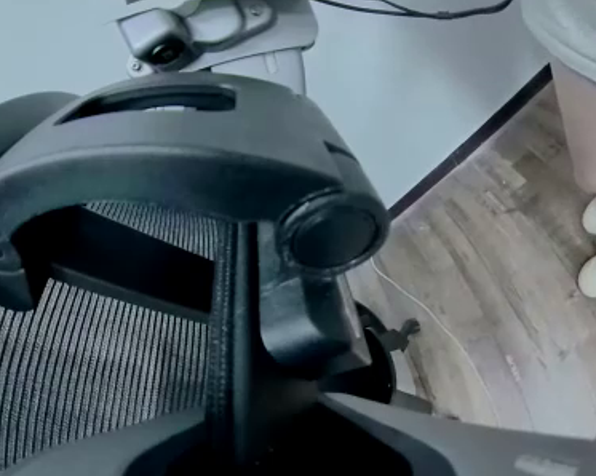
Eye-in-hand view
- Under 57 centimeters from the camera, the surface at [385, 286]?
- No
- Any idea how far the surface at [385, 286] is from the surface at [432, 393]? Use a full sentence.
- The direct distance between the surface at [385, 286] and the surface at [432, 393] works out to 54.3 centimeters.
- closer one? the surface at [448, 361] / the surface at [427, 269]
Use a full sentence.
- Looking at the surface at [448, 361] and the surface at [427, 269], what sits nearer the lens is the surface at [448, 361].
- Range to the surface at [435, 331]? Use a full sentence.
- The surface at [435, 331] appears at a camera distance of 90.1 centimeters.
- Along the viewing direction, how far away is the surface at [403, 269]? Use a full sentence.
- The range from the camera to the surface at [403, 269] is 113.5 centimeters.
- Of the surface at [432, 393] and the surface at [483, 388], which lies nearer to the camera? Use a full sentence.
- Comparing how far the surface at [432, 393] and the surface at [483, 388] are from the camera, the nearer is the surface at [483, 388].
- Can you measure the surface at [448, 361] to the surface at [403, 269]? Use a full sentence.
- Going straight from the surface at [448, 361] to the surface at [403, 269] covers 47.1 centimeters.
